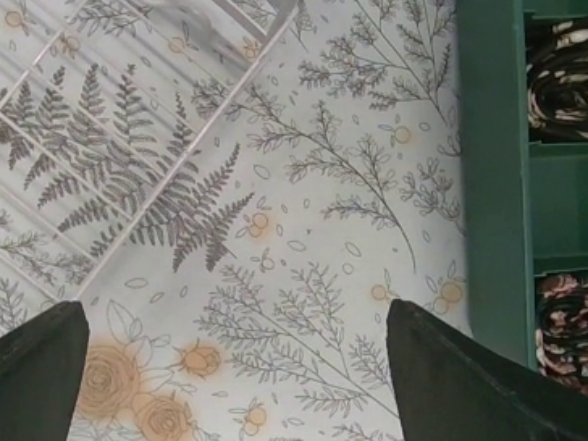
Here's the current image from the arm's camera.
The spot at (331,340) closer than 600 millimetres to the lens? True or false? true
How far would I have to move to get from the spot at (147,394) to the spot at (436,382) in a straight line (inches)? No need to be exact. Close to 10 inches.
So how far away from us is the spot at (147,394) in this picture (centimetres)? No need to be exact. About 34 centimetres from the camera.
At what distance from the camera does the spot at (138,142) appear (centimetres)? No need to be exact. Around 34 centimetres.
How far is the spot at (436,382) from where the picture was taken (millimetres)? It's 114 millimetres away.
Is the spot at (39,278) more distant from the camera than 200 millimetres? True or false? true
